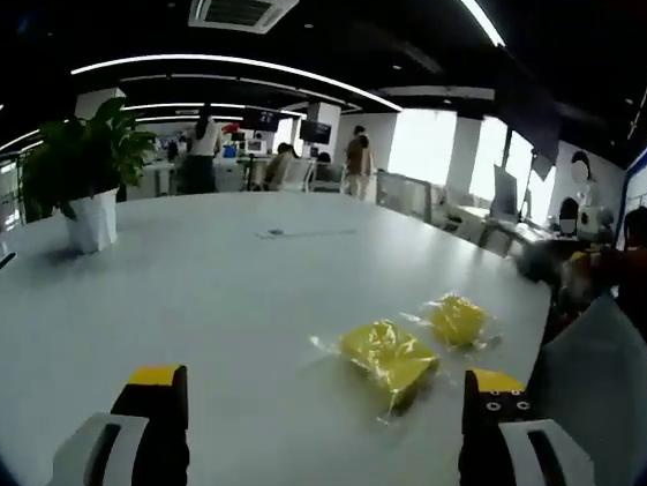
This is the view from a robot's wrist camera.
Taking depth into account, the white table at pixel 175,301 and the rectangular block at pixel 389,353 are 0.266 m apart.
Along the camera's viewing axis, the round block at pixel 457,319 is 0.285 m out.
The camera is separated from the rectangular block at pixel 389,353 by 0.212 m.
Of point 278,200 and the white table at pixel 175,301, the one sitting further away is point 278,200.
The actual distance between point 325,357 and the round block at pixel 457,319 is close to 0.186 m.
In this image, the depth of point 250,415 is roughly 0.161 m.
From the lens, point 321,106 is about 5.233 m away.
